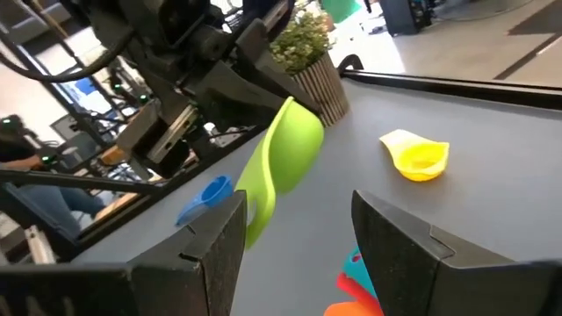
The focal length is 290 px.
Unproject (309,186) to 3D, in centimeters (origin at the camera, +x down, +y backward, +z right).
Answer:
(4.1, -42.2, 4.6)

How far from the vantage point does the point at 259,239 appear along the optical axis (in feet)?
1.256

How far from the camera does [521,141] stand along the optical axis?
0.972ft

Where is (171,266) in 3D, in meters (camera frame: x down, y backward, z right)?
(0.021, -0.056, -0.021)

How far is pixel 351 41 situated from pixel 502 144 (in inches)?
159.15

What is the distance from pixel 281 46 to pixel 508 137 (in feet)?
1.098

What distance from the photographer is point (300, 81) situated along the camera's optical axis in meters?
0.495

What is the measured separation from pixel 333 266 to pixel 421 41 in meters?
3.311

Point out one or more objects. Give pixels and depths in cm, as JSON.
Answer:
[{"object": "yellow cup", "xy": [414, 157], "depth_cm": 33.3}]

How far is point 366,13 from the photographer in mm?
3861

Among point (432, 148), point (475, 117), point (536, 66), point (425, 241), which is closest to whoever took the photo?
point (425, 241)

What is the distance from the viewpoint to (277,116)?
0.524ft

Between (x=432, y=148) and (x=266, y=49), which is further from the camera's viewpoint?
(x=432, y=148)

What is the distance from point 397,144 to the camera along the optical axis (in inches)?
14.31

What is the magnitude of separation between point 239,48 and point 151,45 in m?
0.064

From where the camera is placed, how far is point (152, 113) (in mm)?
185

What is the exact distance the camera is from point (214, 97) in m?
0.198

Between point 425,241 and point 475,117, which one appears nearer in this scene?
point 425,241
